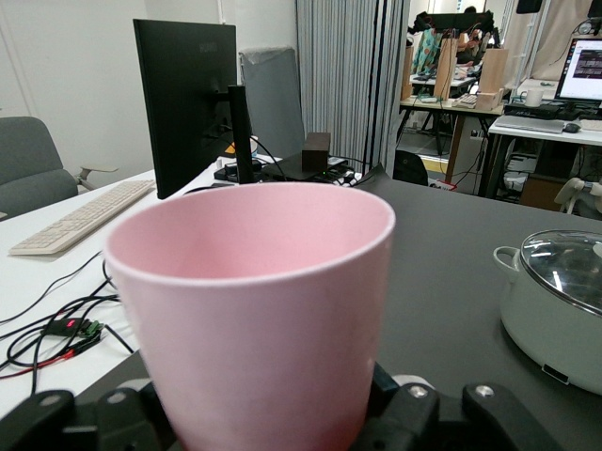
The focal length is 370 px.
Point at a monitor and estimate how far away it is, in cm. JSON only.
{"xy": [188, 112], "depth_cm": 77.6}
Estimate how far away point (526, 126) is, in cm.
198.8
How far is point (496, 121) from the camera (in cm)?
208.3
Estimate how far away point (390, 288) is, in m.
0.70
